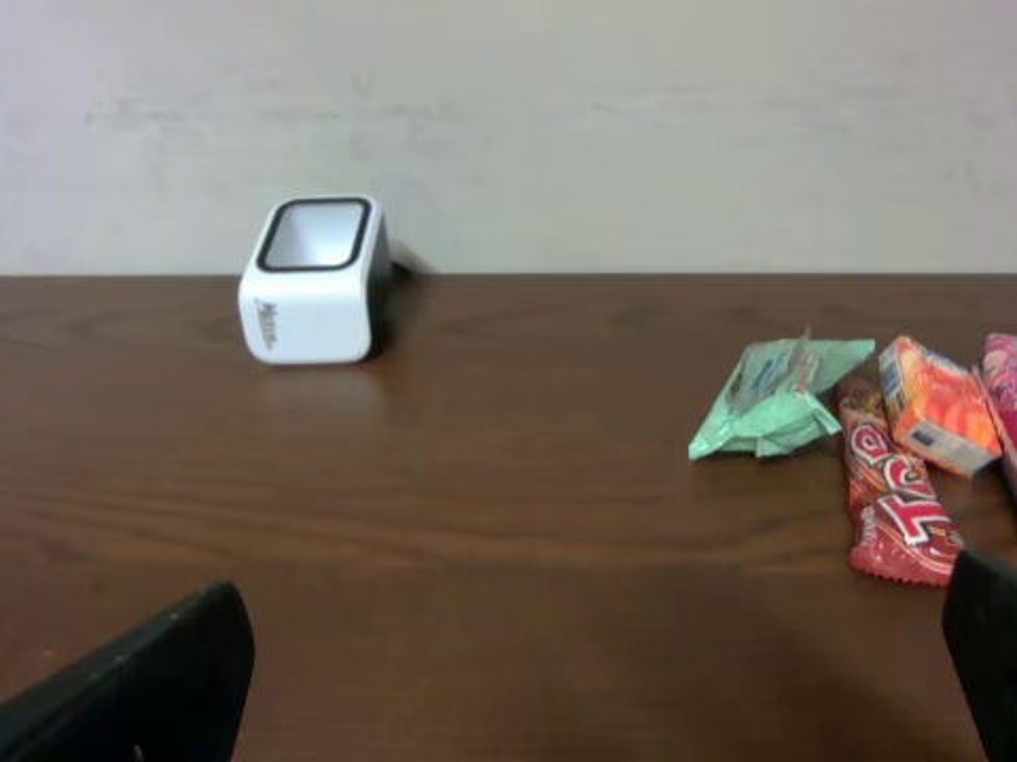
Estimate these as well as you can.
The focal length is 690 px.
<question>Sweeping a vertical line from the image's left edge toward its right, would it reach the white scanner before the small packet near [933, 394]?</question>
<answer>yes</answer>
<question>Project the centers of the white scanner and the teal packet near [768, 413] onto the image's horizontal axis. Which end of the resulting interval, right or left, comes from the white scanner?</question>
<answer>left</answer>
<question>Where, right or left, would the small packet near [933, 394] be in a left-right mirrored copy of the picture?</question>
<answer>left</answer>
